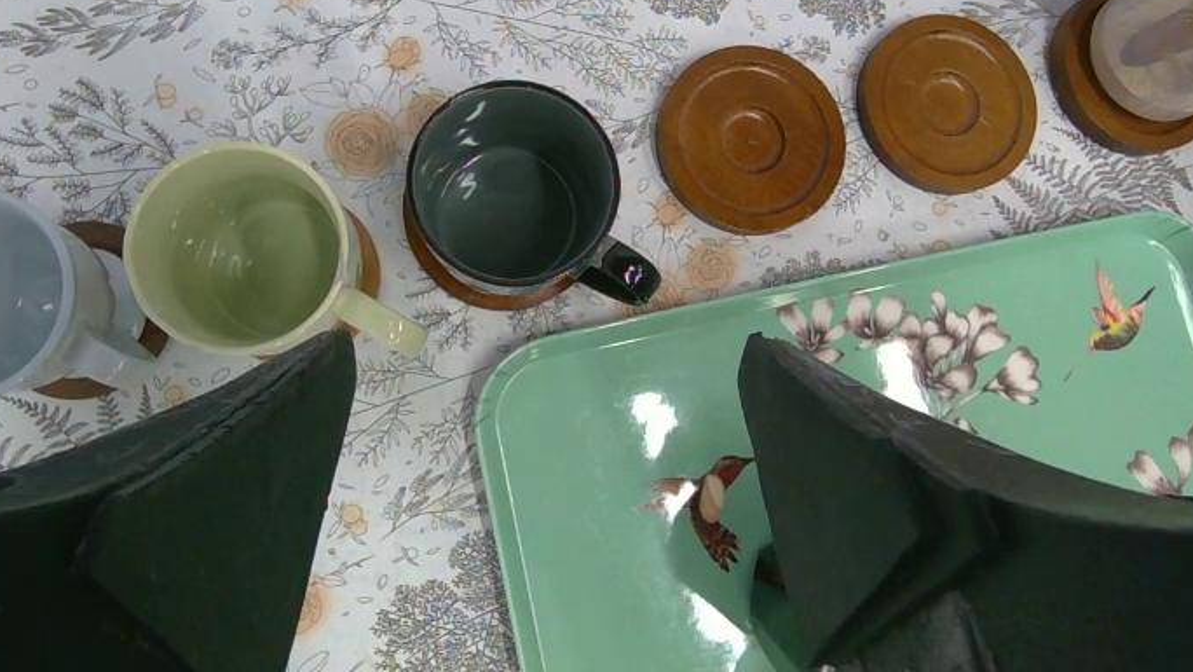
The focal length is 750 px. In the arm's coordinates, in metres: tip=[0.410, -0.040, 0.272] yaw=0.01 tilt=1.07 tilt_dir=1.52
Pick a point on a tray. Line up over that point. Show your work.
Tray: at (606, 414)
Going straight down, the gripper lands at: (499, 386)
Error right in the image ≈ 0.058 m
Error up in the image ≈ -0.015 m
Image right, in the arm's axes = (cos(yaw), sin(yaw)) = (cos(0.01), sin(0.01)) = (1.000, 0.010)
Image up, in the arm's axes = (-sin(yaw), cos(yaw)) = (-0.010, 1.000)
Move = error right · image right + error up · image up = 0.058 · (1.000, 0.010) + (-0.015) · (-0.010, 1.000) = (0.058, -0.014) m
Goal = tip + move = (0.410, -0.040) + (0.058, -0.014) = (0.468, -0.054) m
Length of the move = √(0.058² + (-0.014)²) = 0.060 m
Already lined up (within 0.02 m)? 0.060 ≥ 0.02, so no
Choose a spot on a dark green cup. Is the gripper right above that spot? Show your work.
Dark green cup: at (513, 170)
Going straight down, the gripper lands at: (499, 386)
Error right in the image ≈ 0.006 m
Error up in the image ≈ 0.114 m
Image right, in the arm's axes = (cos(yaw), sin(yaw)) = (cos(0.01), sin(0.01)) = (1.000, 0.010)
Image up, in the arm's axes = (-sin(yaw), cos(yaw)) = (-0.010, 1.000)
Move = error right · image right + error up · image up = 0.006 · (1.000, 0.010) + 0.114 · (-0.010, 1.000) = (0.005, 0.114) m
Goal = tip + move = (0.410, -0.040) + (0.005, 0.114) = (0.415, 0.074) m
Length of the move = √(0.005² + 0.114²) = 0.114 m
Lined up (within 0.02 m)? 0.114 ≥ 0.02, so no
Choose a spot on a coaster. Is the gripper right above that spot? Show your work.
Coaster: at (750, 130)
Going straight down, the gripper lands at: (499, 386)
Error right in the image ≈ 0.142 m
Error up in the image ≈ 0.146 m
Image right, in the arm's axes = (cos(yaw), sin(yaw)) = (cos(0.01), sin(0.01)) = (1.000, 0.010)
Image up, in the arm's axes = (-sin(yaw), cos(yaw)) = (-0.010, 1.000)
Move = error right · image right + error up · image up = 0.142 · (1.000, 0.010) + 0.146 · (-0.010, 1.000) = (0.141, 0.147) m
Goal = tip + move = (0.410, -0.040) + (0.141, 0.147) = (0.551, 0.107) m
Length of the move = √(0.141² + 0.147²) = 0.204 m
Lined up (within 0.02 m)? 0.204 ≥ 0.02, so no
